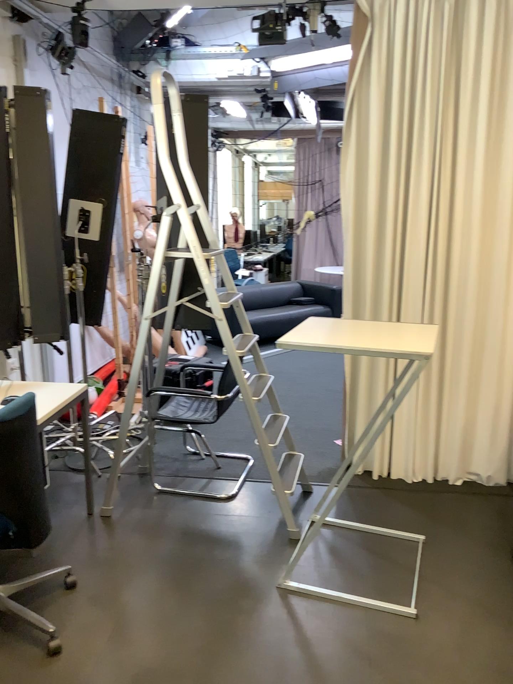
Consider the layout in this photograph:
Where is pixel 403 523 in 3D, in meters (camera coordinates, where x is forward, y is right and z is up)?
(2.94, 0.77, -0.98)

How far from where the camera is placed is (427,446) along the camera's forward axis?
134 inches

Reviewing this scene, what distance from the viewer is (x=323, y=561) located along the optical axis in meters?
2.63

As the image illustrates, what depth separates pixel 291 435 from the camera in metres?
4.28

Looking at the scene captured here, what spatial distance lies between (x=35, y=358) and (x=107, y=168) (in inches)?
49.6

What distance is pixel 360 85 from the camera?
3.02 metres

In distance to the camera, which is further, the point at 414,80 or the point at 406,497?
the point at 406,497

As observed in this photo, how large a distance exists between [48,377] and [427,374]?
2.17 meters

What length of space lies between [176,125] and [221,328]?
107cm

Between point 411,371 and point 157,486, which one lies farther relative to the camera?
point 157,486

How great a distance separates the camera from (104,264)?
11.8 ft

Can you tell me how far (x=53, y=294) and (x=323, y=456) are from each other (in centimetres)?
205

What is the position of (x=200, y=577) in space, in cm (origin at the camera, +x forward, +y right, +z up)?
(253, -24, -108)

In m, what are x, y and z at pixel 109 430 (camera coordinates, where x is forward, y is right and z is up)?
(3.92, -1.01, -0.66)

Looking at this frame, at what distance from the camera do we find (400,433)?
339cm

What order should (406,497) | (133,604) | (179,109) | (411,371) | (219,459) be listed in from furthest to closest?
(219,459), (406,497), (179,109), (133,604), (411,371)

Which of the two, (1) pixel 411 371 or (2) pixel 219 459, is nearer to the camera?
(1) pixel 411 371

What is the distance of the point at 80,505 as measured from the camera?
124 inches

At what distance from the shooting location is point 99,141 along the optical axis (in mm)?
3512

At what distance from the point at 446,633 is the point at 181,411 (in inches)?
78.2

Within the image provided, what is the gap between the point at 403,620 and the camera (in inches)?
89.3

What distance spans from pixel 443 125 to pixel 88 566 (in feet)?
9.25

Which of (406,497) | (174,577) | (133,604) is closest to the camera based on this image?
(133,604)
